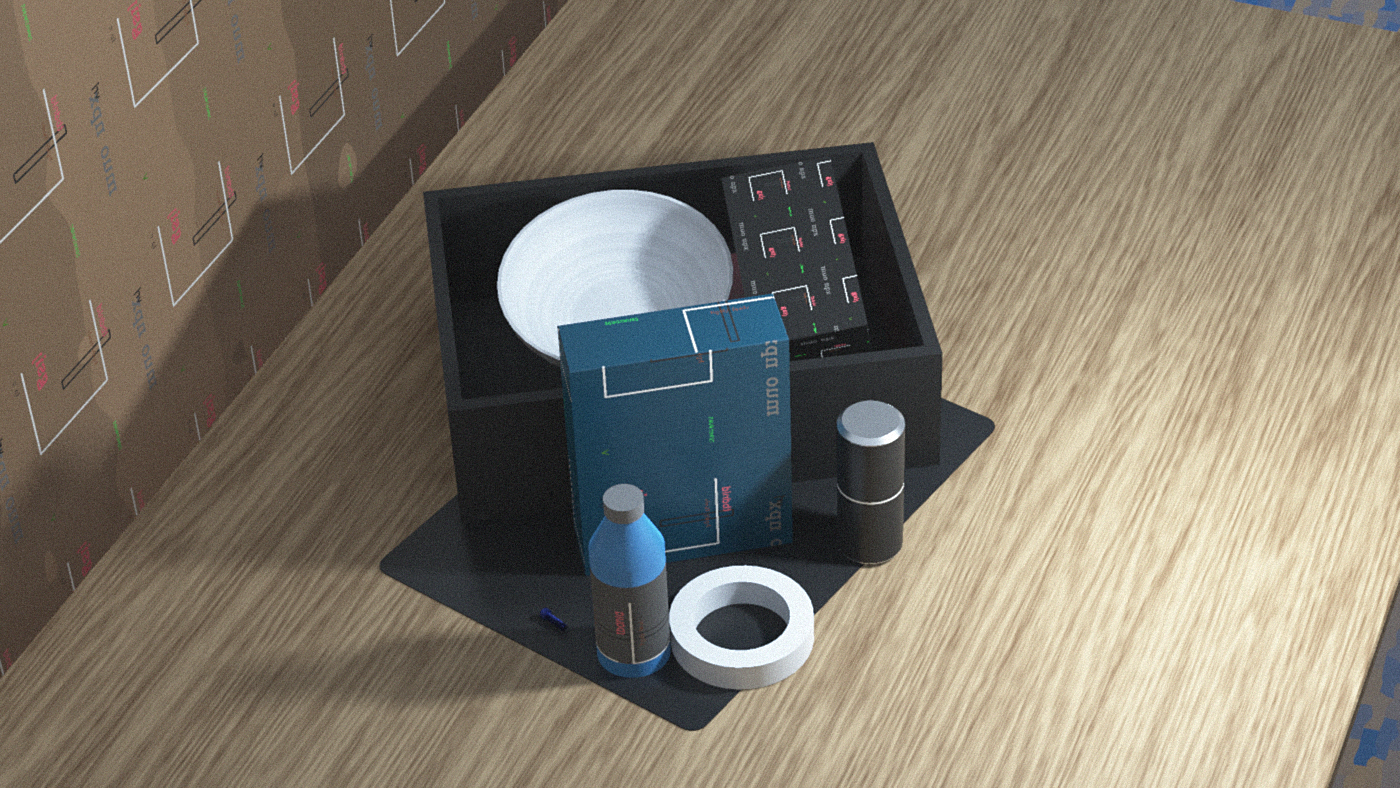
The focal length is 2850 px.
| nearer the camera, the point at (199,322) or the box at (683,423) | the box at (683,423) |
| which farther the bolt at (552,619) vs the point at (511,111) | the point at (511,111) |
| the bowl at (609,264) camera range | 2.4 m |
| camera-to-point at (759,542) distance | 2.3 m |
| the point at (1293,685) distance from viewpoint | 2.2 m |
| distance from the bowl at (609,264) to the box at (683,423) | 0.3 m |
| lens-to-point at (751,251) distance | 2.4 m |
| distance camera to the point at (527,242) | 2.4 m |
